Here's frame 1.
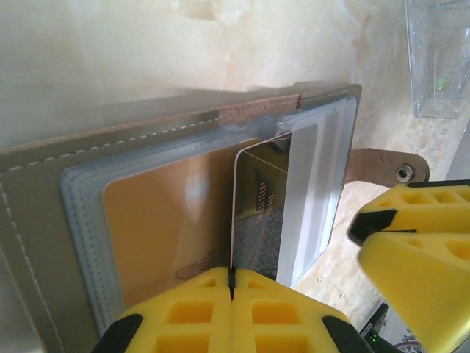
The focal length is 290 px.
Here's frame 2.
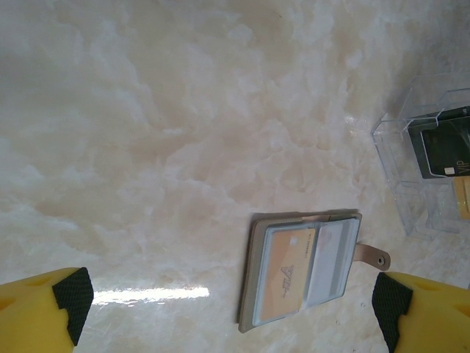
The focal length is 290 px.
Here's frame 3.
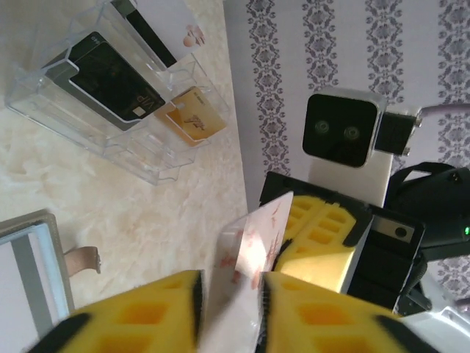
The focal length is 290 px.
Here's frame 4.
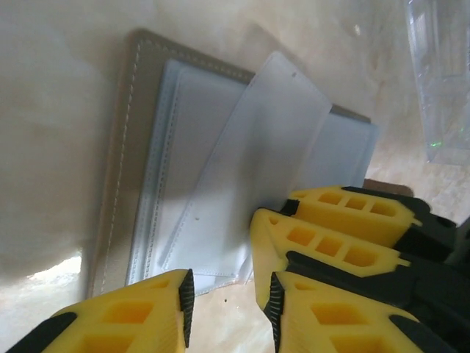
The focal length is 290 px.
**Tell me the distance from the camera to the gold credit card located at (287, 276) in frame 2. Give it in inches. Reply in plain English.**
From where the picture was taken, the gold credit card located at (287, 276) in frame 2 is about 10.7 in away.

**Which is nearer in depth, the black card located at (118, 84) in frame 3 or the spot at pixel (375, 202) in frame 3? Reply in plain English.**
When the black card located at (118, 84) in frame 3 and the spot at pixel (375, 202) in frame 3 are compared by distance to the camera, the closer is the spot at pixel (375, 202) in frame 3.

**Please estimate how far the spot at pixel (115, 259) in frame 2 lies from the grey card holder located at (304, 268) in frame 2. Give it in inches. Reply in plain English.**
A straight line from the spot at pixel (115, 259) in frame 2 to the grey card holder located at (304, 268) in frame 2 would be 7.1 in long.

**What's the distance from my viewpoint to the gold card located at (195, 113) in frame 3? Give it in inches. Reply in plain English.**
From where the picture was taken, the gold card located at (195, 113) in frame 3 is about 13.0 in away.

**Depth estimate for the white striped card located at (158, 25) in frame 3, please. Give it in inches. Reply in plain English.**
The distance from the camera to the white striped card located at (158, 25) in frame 3 is 9.7 in.

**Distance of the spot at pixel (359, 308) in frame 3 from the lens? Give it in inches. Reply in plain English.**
The spot at pixel (359, 308) in frame 3 appears at a camera distance of 2.6 in.

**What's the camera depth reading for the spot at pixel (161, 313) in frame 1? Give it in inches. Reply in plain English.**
The depth of the spot at pixel (161, 313) in frame 1 is 2.6 in.

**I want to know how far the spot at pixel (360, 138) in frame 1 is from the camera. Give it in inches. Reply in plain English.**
Looking through the camera, the spot at pixel (360, 138) in frame 1 is about 7.2 in away.

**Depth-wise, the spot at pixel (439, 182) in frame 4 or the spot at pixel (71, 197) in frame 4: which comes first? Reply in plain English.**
Of the spot at pixel (439, 182) in frame 4 and the spot at pixel (71, 197) in frame 4, the lower depth value goes to the spot at pixel (71, 197) in frame 4.

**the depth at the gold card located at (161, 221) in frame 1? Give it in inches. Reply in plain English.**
In camera coordinates, the gold card located at (161, 221) in frame 1 has a depth of 3.1 in.

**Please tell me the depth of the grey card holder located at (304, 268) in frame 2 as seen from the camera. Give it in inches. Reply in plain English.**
The distance from the camera to the grey card holder located at (304, 268) in frame 2 is 11.2 in.

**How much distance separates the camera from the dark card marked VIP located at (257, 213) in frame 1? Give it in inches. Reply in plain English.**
The dark card marked VIP located at (257, 213) in frame 1 has a depth from the camera of 3.9 in.

